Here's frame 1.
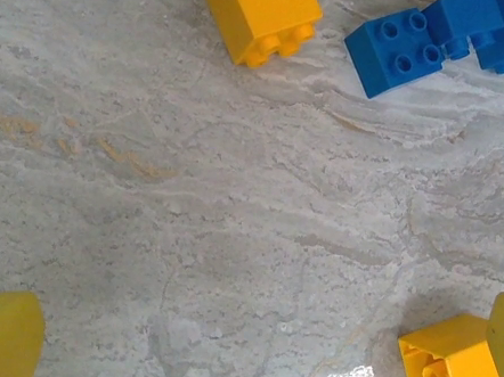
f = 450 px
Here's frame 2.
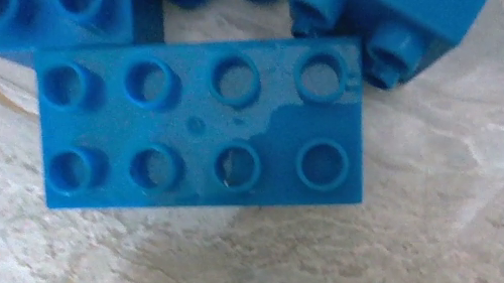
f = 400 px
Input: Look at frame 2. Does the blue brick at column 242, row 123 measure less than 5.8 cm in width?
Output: yes
